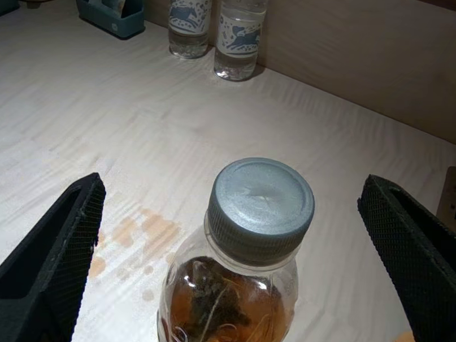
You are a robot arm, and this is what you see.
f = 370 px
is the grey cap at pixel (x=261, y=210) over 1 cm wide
yes

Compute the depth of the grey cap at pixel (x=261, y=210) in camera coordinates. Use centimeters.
10.5 cm, roughly.

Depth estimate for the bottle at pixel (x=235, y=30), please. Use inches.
19.4 in.

